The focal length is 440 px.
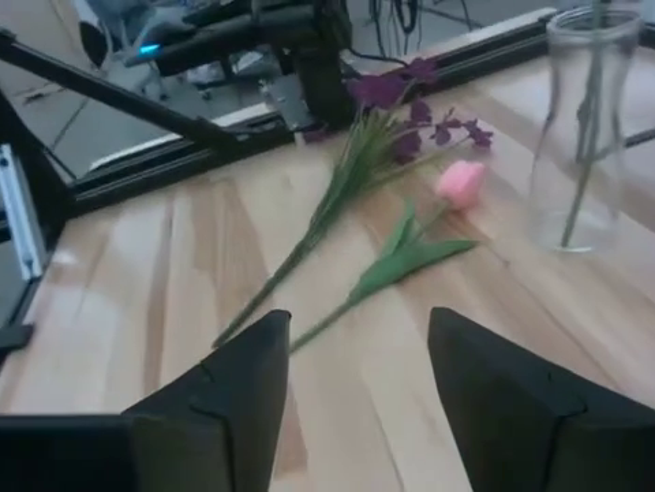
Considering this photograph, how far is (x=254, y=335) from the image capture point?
3.44 inches

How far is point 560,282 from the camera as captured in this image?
0.289 m

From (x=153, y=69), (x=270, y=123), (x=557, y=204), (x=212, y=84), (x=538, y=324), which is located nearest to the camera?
(x=538, y=324)

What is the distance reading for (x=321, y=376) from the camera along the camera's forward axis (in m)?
0.276

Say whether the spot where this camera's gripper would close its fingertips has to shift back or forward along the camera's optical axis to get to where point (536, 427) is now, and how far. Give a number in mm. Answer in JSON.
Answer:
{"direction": "back", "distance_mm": 46}

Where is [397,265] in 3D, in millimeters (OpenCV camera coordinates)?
(52, 15, 328)

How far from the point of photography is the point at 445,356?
3.75 inches

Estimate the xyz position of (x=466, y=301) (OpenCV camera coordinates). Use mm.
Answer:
(92, 37, 295)

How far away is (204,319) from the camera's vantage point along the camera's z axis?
0.341m

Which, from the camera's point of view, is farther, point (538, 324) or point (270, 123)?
point (270, 123)

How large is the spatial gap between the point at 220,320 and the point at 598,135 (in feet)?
0.925

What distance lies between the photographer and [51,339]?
0.367 m

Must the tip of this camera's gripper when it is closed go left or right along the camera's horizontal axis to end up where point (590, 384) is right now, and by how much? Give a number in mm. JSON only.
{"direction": "right", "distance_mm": 32}

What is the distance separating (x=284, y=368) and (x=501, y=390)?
0.143ft

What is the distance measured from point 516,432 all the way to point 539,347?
0.211 metres

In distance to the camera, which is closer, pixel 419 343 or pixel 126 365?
pixel 419 343

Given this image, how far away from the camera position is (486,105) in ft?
1.652

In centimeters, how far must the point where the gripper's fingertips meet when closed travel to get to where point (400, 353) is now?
17.7

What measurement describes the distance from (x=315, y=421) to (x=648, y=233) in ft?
0.837

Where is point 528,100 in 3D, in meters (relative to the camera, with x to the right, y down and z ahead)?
(0.222, -0.160, 0.491)

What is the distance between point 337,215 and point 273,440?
32.7 centimetres

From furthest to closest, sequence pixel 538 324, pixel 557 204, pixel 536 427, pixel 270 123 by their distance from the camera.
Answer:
pixel 270 123, pixel 557 204, pixel 538 324, pixel 536 427

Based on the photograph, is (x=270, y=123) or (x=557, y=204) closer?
(x=557, y=204)

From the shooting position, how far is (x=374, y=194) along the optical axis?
41.8cm

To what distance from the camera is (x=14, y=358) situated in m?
0.359

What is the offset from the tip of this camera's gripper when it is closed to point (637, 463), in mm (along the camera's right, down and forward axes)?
(24, 4, -63)

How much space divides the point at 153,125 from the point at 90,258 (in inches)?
6.58
